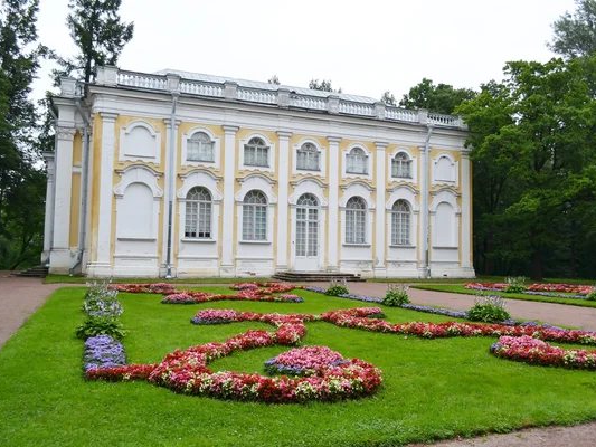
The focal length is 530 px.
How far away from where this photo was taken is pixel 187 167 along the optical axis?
2571 cm

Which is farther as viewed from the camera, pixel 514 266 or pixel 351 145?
pixel 514 266

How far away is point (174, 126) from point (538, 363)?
20932 millimetres

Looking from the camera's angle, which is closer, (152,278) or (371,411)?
(371,411)

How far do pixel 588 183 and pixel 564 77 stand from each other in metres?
6.12

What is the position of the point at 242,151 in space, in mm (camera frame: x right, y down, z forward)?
(-2815, -3630, 26875)

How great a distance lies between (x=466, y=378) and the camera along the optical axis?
698 cm

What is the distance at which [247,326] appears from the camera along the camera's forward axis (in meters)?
10.8

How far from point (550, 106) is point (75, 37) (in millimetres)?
28442

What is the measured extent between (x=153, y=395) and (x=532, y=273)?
96.2ft

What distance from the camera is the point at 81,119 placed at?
2683cm

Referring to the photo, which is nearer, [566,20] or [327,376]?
[327,376]

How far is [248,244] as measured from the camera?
26.6 metres

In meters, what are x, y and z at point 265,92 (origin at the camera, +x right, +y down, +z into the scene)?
(-1.68, -6.80, 27.65)

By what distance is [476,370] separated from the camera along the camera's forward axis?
7424 millimetres

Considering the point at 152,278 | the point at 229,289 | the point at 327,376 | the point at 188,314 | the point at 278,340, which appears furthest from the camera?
the point at 152,278

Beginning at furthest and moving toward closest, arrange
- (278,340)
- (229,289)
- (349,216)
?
(349,216) > (229,289) > (278,340)

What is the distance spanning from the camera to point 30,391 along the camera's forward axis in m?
5.93

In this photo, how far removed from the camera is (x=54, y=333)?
9.36 meters

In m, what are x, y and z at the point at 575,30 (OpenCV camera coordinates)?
(17.87, -12.43, 34.68)

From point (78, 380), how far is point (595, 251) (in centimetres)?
3773

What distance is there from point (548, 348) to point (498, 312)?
3817 millimetres

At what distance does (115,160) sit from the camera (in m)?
24.5
